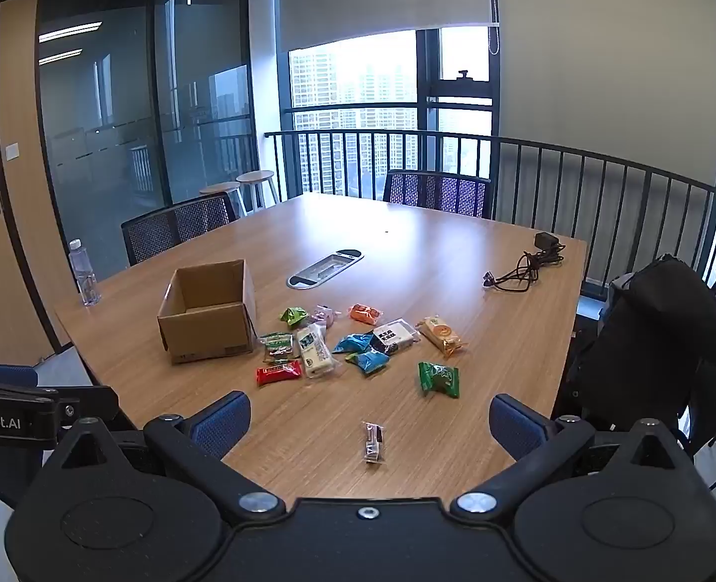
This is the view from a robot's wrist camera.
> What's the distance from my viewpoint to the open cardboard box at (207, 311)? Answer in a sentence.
Looking through the camera, the open cardboard box at (207, 311) is about 580 mm away.
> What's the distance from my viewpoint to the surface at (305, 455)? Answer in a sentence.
Looking through the camera, the surface at (305, 455) is about 442 mm away.
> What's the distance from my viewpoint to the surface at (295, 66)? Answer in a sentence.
Looking through the camera, the surface at (295, 66) is about 2694 mm away.
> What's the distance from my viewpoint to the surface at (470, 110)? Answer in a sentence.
Looking through the camera, the surface at (470, 110) is about 2024 mm away.
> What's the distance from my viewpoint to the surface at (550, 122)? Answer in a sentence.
Looking through the camera, the surface at (550, 122) is about 1677 mm away.
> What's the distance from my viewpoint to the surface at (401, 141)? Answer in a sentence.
Looking through the camera, the surface at (401, 141) is about 2215 mm away.
